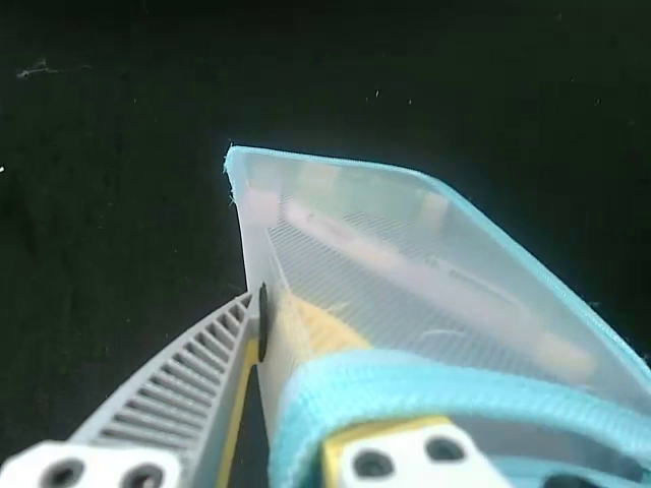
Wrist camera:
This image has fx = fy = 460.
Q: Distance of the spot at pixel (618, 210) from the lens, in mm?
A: 335 millimeters
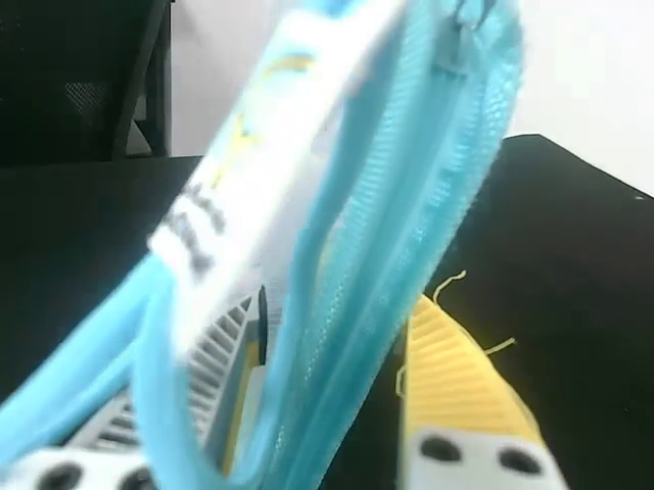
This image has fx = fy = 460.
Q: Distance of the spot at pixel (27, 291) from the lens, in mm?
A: 324 millimeters
